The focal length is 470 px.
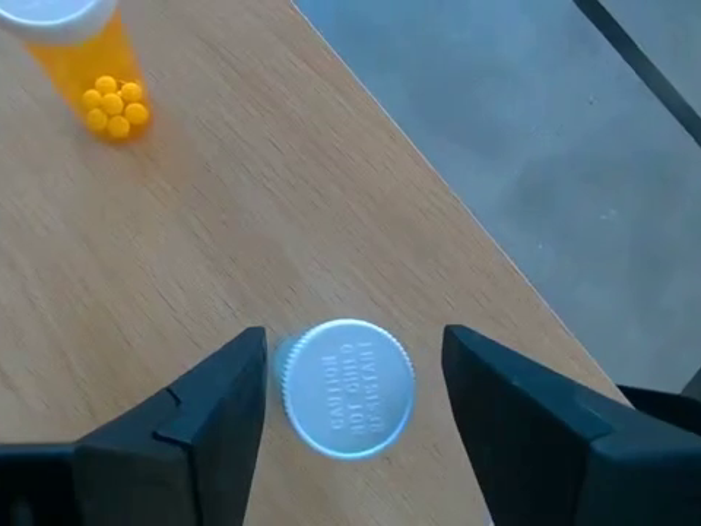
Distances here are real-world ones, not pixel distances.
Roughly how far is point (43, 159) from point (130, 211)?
3.1 cm

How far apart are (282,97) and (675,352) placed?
1.559m

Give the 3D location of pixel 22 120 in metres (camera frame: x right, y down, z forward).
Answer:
(-0.101, -0.044, 0.138)

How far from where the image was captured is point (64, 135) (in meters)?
0.141

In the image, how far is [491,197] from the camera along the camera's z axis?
4.256 ft

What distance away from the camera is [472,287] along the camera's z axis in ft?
0.550

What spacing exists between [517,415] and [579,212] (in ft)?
4.691

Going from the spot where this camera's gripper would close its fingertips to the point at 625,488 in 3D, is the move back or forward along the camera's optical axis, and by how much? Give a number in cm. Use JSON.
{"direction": "back", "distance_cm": 5.4}

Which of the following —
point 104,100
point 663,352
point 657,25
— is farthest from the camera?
point 657,25

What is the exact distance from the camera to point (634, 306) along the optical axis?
1365 mm

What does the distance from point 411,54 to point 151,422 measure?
1.383 meters

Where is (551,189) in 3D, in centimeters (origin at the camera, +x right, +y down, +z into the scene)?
(55.3, -20.4, 134.9)

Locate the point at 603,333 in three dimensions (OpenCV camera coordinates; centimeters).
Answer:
(68.4, 19.2, 132.6)

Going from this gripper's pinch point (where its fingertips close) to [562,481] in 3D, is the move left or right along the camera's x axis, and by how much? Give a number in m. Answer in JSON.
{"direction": "right", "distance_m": 0.026}

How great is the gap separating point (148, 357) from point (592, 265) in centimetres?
141.0

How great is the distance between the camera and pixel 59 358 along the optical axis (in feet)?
0.433

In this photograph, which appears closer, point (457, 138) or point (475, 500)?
point (475, 500)

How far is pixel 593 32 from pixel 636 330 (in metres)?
0.888

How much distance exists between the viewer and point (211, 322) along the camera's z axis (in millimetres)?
144

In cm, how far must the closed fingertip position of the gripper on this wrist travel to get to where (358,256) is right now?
5.3

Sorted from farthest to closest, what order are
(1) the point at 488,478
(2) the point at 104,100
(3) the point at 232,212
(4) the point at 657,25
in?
(4) the point at 657,25, (3) the point at 232,212, (2) the point at 104,100, (1) the point at 488,478

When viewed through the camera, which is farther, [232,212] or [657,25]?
[657,25]

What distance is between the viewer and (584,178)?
1.383 meters

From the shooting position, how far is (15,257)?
0.133 metres

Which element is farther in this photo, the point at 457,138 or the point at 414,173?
the point at 457,138

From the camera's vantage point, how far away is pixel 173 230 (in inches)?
5.71

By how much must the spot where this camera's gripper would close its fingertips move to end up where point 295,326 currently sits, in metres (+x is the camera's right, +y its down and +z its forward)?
(-0.020, 0.002, 0.041)
